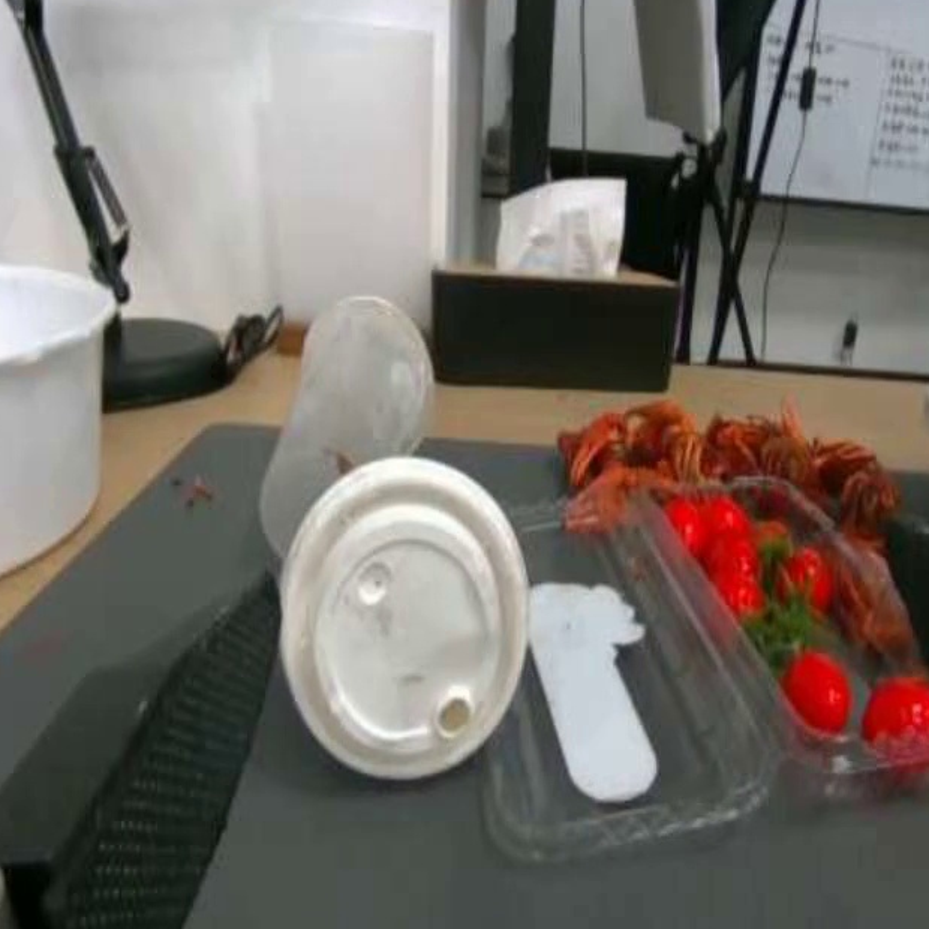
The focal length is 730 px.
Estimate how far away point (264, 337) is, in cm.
71.0
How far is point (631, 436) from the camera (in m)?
0.511
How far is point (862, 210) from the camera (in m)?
2.474
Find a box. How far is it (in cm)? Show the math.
Position in the image: (540, 330)
Edges: (433, 324), (673, 331)
Apparent size = √((673 − 433)² + (331 − 324)²) = 240 px
Actual size ≈ 22.3 cm
Depth = focal length × actual size / apparent size = 730 × 22.3 / 240 = 67.8 cm
